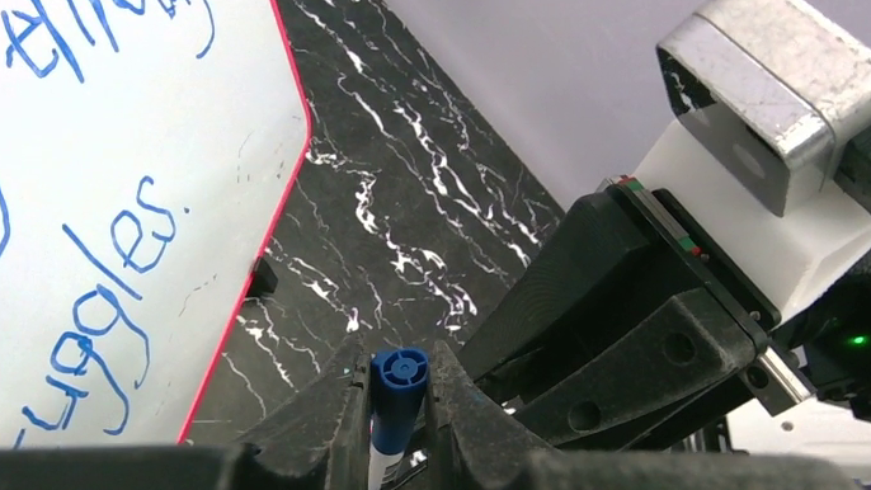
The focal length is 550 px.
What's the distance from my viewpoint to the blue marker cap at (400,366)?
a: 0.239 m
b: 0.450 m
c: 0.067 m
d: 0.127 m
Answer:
d: 0.127 m
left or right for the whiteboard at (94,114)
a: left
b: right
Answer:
a: left
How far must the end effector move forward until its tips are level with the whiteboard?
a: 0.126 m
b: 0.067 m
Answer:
a: 0.126 m
